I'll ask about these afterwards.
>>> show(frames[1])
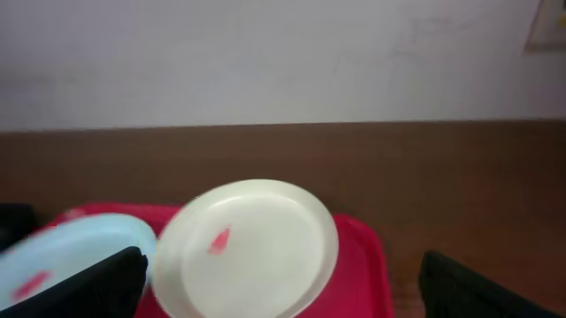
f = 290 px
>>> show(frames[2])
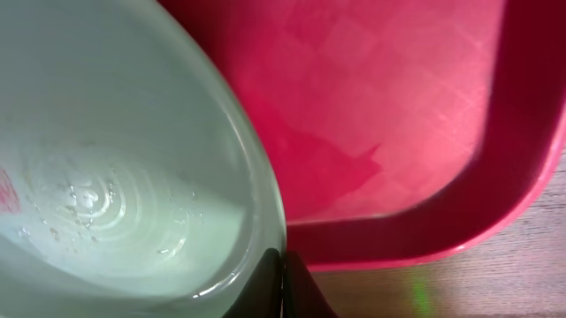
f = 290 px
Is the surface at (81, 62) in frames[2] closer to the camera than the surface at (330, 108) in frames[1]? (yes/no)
yes
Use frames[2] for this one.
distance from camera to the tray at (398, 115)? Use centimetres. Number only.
9.5
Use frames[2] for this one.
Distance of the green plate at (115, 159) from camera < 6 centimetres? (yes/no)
no
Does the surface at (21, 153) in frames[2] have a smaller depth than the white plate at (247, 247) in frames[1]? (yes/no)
yes
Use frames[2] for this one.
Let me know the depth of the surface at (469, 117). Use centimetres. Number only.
9.2
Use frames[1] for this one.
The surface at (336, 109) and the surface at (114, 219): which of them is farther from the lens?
surface at (336, 109)
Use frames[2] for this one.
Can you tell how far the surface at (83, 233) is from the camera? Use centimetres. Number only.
12.1
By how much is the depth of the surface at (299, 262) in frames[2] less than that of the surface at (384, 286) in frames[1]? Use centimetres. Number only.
17.4
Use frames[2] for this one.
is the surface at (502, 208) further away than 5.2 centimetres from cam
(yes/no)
yes
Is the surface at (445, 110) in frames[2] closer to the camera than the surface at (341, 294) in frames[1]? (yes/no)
yes
